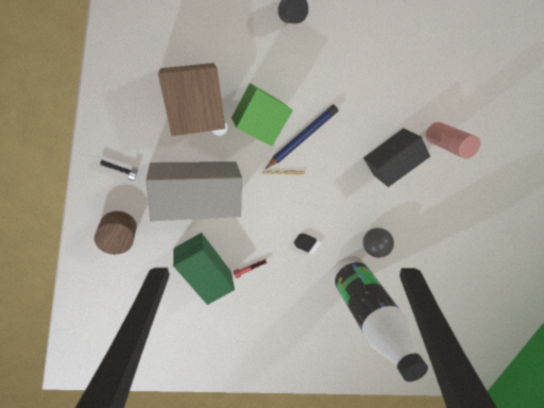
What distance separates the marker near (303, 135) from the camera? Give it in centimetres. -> Looks like 40.7 centimetres.
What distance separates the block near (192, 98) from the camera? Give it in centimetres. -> Looks like 33.0 centimetres.
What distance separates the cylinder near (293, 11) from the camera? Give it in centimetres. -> Looks like 32.9 centimetres.
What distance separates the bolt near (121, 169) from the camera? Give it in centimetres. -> Looks like 37.9 centimetres.
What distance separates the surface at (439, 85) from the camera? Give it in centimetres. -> Looks like 42.9 centimetres.
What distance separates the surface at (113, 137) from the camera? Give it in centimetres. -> Looks like 37.2 centimetres.
